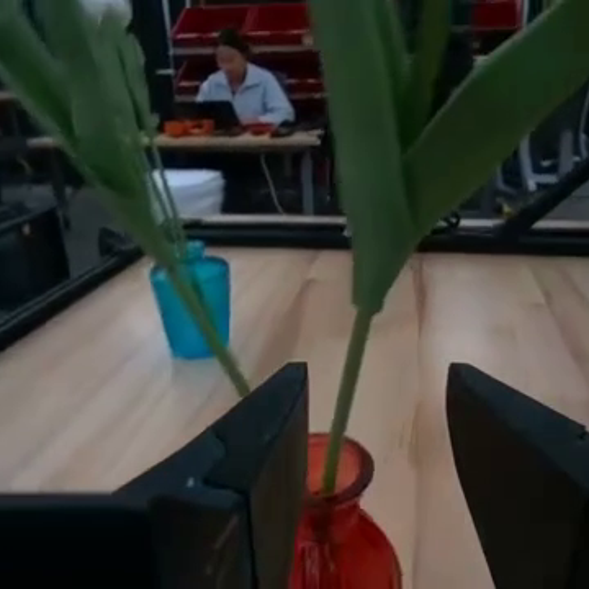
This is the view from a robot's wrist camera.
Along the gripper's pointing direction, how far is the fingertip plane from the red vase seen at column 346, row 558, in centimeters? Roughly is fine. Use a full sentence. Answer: Looking down the gripper's axis, the fingertips are behind the red vase seen at column 346, row 558 by 4 cm.
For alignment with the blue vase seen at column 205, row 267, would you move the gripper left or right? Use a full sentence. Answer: Compared with the jaws, the blue vase seen at column 205, row 267 is off to the left.
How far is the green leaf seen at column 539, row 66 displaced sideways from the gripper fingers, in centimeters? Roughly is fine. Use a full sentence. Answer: The arm's lateral step to align the jaws with the green leaf seen at column 539, row 66 is 2 cm to the right.
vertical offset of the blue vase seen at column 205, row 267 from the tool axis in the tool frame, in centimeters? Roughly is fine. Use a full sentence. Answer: For the arm to point straight at the blue vase seen at column 205, row 267, its up/down shift in the gripper's own frame is 8 cm down.
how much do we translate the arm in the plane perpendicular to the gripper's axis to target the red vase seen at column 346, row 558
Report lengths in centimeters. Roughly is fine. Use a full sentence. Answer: For the TCP to aim directly at the red vase seen at column 346, row 558, the required in-plane correction is 1 cm to the left and 9 cm down.
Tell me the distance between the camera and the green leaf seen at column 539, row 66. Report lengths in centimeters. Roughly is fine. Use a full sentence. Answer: Along the camera's viewing axis, the green leaf seen at column 539, row 66 is 8 cm out.
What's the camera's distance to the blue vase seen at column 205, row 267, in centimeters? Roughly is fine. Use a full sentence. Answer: From the look of it, the blue vase seen at column 205, row 267 is 47 cm from the camera.
